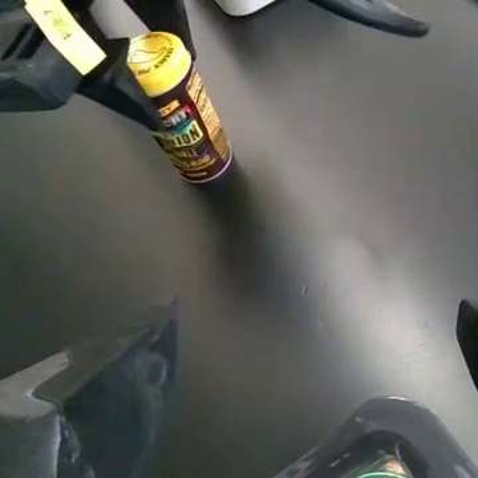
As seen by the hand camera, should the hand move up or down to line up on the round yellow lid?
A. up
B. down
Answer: A
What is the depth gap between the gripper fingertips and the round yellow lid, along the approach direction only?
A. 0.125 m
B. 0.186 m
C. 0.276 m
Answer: B
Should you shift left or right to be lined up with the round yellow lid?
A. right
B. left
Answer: B
